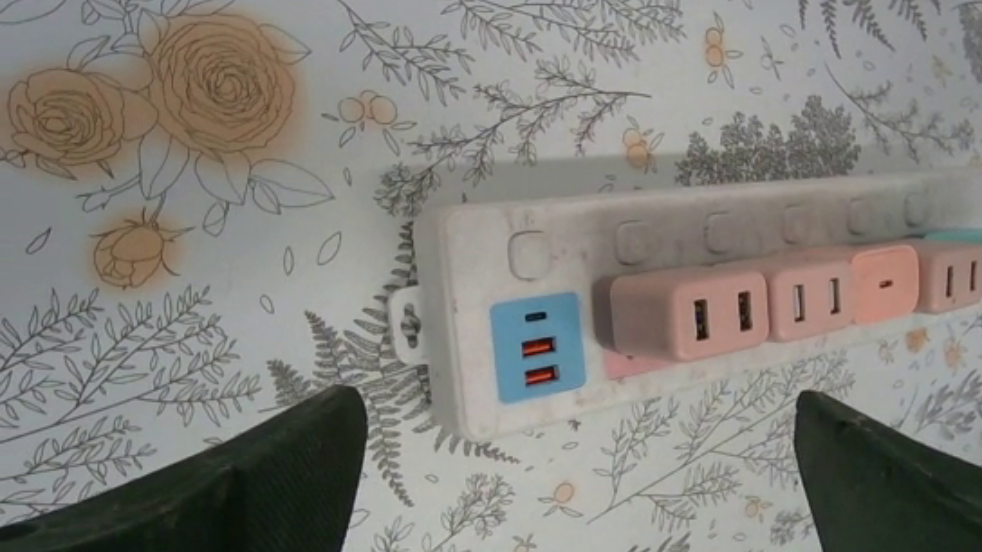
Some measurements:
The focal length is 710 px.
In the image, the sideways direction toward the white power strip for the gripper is left.
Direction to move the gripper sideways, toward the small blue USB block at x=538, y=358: left.
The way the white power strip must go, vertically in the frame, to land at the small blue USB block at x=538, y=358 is down.
